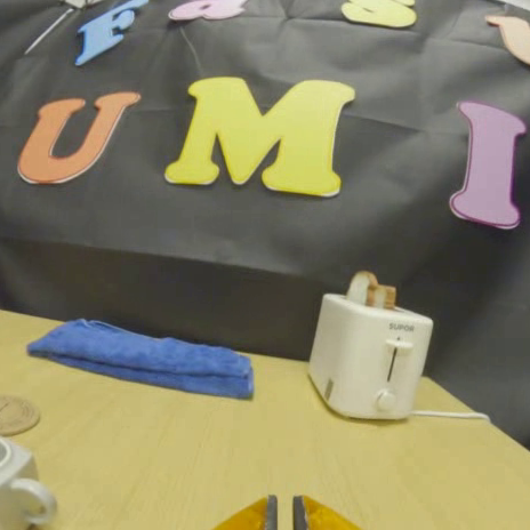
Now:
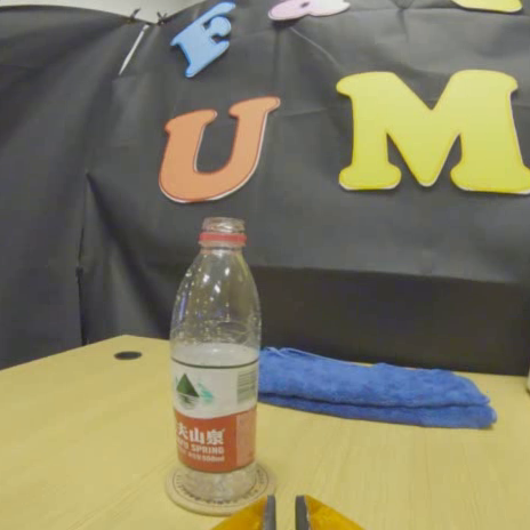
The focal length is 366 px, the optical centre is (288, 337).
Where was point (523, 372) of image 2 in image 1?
[306, 358]
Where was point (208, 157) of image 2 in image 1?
[64, 143]
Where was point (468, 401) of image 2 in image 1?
[227, 372]
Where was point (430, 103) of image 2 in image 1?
[264, 109]
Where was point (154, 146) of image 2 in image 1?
[24, 128]
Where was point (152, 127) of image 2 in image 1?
[29, 110]
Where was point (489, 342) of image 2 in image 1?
[280, 329]
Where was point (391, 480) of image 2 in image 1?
[133, 426]
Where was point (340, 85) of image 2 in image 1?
[193, 86]
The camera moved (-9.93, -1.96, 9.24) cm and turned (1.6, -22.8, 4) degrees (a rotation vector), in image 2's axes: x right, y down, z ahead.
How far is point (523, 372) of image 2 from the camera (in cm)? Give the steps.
Match in image 1: (306, 358)
Lens distortion: too large to triangulate
Estimated depth ≈ 54.6 cm
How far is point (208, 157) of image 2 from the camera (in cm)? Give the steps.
Match in image 1: (64, 143)
Lens distortion: too large to triangulate
Estimated depth ≈ 69.7 cm
